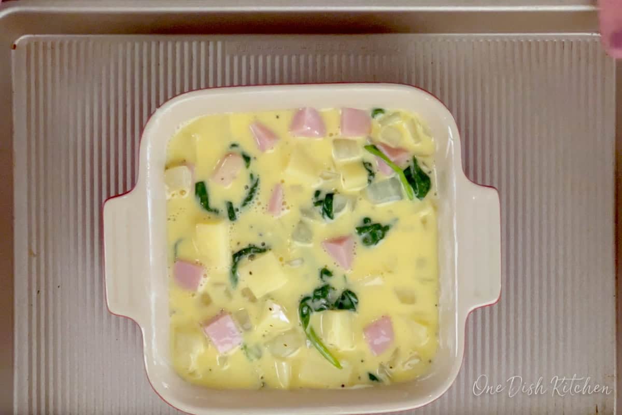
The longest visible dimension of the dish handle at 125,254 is 2.1 inches.
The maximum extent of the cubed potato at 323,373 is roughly 0.9 inches.
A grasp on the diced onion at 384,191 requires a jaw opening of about 0.4 inches.
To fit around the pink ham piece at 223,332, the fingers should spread 0.7 inches.
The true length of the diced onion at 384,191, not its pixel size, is 0.6 inches.
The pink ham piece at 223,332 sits 14.1 inches from the camera.
